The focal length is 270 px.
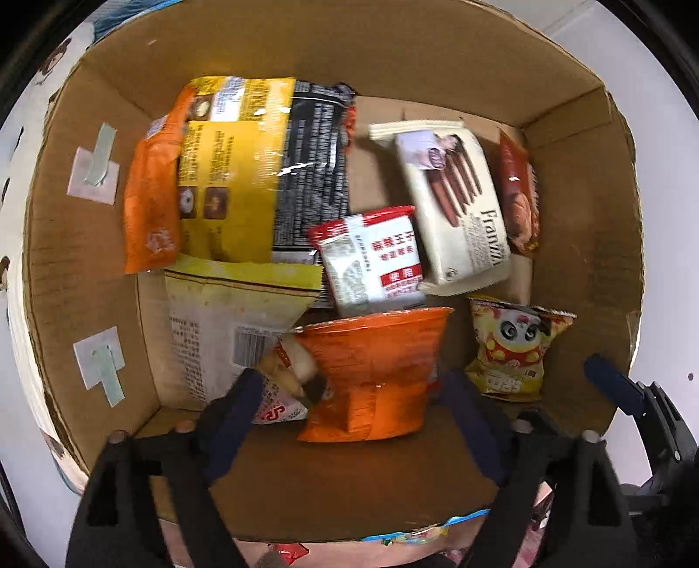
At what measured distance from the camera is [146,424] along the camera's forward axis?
0.480ft

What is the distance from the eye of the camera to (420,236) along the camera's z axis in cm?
15.9

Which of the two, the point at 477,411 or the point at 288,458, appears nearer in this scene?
the point at 477,411

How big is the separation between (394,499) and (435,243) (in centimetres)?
14.4

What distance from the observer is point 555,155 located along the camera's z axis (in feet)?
0.48

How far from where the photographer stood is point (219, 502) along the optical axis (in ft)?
0.31

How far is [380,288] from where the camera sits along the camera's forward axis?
0.16 m

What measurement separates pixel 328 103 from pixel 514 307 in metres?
0.17

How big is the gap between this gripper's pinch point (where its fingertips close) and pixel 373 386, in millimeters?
16

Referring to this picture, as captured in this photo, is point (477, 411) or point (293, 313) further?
point (293, 313)

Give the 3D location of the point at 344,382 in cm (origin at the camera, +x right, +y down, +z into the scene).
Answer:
(-0.4, 4.4, 13.2)

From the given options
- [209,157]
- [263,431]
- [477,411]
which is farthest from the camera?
[263,431]

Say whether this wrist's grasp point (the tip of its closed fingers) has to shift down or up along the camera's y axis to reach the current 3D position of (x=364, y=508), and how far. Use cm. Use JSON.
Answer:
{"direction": "down", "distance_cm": 6.8}

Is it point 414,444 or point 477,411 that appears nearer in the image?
point 477,411

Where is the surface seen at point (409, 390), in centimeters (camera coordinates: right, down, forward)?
(3.2, 5.2, 14.0)

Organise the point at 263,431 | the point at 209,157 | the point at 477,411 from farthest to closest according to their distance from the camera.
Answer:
1. the point at 263,431
2. the point at 209,157
3. the point at 477,411

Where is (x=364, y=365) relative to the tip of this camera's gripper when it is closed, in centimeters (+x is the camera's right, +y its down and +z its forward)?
(0.7, 0.0, 0.1)

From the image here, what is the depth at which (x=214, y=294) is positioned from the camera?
123mm

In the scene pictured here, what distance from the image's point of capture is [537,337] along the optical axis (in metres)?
0.15

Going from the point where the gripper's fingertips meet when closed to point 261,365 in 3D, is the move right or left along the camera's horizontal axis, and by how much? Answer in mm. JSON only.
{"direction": "left", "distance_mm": 46}

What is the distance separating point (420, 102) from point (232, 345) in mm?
213

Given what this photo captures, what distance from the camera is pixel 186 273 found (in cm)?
12.5

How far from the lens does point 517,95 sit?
0.13m

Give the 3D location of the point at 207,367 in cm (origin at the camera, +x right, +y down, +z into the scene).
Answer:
(-7.7, 3.8, 12.6)

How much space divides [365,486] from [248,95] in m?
0.22

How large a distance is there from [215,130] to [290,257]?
86 millimetres

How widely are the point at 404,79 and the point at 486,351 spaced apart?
0.20 meters
